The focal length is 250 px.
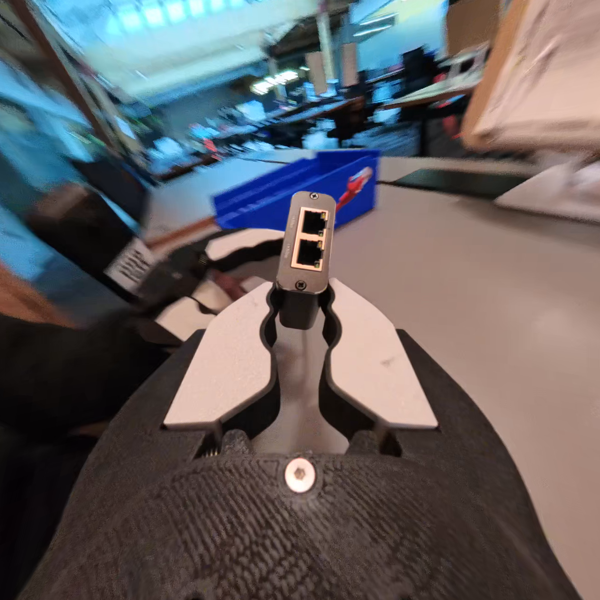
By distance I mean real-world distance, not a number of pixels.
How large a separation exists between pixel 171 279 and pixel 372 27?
7.24 meters

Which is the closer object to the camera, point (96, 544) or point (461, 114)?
point (96, 544)

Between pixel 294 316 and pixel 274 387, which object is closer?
pixel 274 387

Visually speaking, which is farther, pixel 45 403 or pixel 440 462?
pixel 45 403

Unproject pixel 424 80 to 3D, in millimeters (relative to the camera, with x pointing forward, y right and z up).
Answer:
(3582, 1777, 3124)

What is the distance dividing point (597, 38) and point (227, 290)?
45.1 cm

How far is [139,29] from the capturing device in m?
4.24

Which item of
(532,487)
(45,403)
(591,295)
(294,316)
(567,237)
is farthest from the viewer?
(567,237)

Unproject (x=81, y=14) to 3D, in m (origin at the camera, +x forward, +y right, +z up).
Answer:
(3.860, -3.352, 4.373)

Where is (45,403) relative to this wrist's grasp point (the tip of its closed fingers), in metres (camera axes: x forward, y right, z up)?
(0.134, -0.282, -0.122)

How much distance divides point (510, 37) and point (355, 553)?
1.776ft

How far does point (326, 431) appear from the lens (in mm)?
205

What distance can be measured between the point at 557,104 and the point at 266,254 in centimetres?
37.5

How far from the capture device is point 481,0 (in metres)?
1.27

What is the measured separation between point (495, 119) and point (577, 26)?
3.63 inches

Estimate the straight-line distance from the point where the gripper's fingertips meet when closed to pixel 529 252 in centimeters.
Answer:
32.0

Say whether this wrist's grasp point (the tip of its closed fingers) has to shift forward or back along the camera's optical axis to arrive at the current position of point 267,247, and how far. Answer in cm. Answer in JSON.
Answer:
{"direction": "forward", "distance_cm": 4.3}

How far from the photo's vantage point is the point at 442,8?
14.037 ft

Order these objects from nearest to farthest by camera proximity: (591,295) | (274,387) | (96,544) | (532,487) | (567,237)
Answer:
1. (96,544)
2. (274,387)
3. (532,487)
4. (591,295)
5. (567,237)

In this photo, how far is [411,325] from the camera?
0.27 meters

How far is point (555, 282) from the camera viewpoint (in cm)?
25.9

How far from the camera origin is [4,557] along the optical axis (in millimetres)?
171

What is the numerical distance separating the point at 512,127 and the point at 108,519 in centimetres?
48.2

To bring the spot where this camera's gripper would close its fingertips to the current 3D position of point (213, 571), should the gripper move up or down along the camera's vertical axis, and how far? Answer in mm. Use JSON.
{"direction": "down", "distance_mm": 50}

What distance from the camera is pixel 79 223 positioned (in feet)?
0.54

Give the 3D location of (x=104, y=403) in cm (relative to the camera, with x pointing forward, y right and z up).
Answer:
(29.7, -23.1, -12.2)

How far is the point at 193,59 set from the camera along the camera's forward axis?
4682mm
